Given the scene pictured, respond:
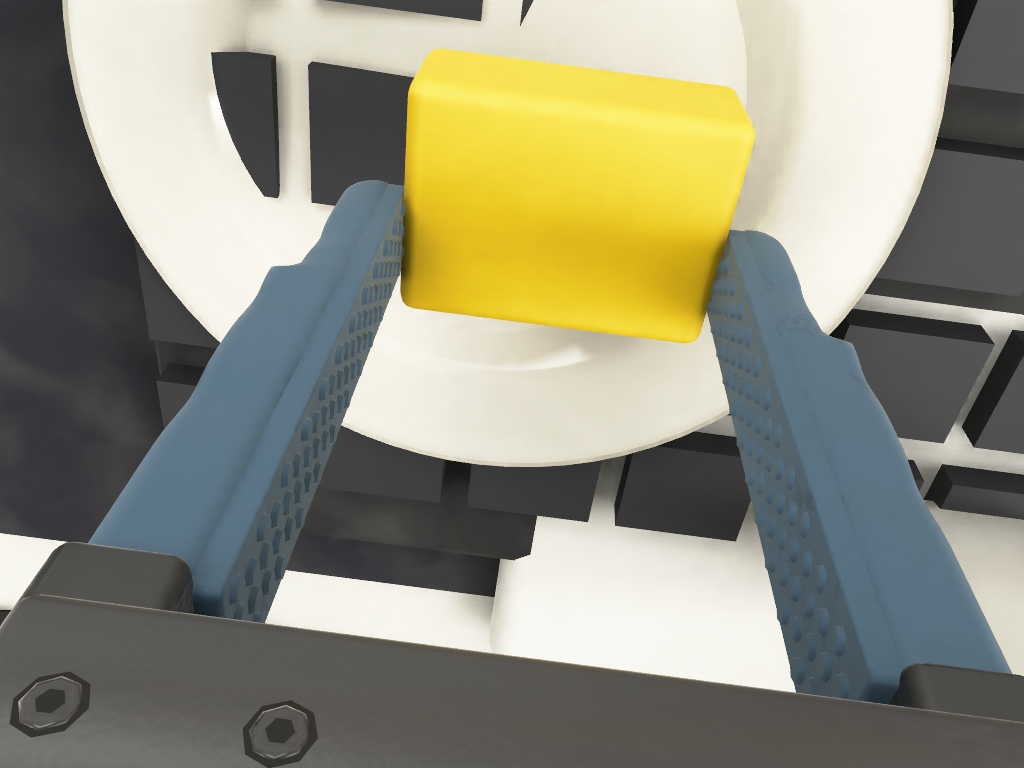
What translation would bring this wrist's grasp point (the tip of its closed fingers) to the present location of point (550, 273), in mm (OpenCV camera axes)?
(-2, 6, -4)

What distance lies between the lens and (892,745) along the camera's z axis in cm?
6.1

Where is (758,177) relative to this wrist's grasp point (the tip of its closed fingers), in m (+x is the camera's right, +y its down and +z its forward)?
(0.048, -0.022, 0.036)

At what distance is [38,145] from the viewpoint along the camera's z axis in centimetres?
25.6

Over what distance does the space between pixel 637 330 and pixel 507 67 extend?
55mm

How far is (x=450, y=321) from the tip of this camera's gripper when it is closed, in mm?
79

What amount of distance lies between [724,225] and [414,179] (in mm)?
56

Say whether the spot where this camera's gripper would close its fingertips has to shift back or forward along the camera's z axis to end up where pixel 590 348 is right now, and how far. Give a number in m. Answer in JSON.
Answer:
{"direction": "forward", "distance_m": 0.066}

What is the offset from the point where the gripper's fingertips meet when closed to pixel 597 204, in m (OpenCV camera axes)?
(0.006, -0.006, -0.013)

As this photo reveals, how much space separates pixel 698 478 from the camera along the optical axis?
268mm

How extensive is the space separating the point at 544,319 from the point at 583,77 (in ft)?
0.15

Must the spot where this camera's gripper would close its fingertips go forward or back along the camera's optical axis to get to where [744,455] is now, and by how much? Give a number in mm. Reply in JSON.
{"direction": "back", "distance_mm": 37}

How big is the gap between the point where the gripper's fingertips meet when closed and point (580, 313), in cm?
1.3

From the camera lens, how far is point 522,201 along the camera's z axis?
154mm

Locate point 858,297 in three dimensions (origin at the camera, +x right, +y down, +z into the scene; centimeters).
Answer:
(8.3, -2.1, 20.7)

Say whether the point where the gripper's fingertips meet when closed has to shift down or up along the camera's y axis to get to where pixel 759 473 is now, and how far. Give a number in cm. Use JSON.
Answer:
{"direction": "down", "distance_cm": 3.9}

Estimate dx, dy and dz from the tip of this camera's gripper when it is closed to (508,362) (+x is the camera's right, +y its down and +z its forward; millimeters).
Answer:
(-10, 21, 72)

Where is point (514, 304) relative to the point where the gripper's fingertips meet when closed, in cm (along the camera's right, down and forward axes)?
(-0.9, 1.1, 0.0)

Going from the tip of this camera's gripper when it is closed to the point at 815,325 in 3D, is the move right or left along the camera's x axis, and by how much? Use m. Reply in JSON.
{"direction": "right", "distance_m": 0.038}

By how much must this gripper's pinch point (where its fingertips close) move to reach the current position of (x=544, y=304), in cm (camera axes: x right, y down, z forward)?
(-0.3, 1.1, 0.0)
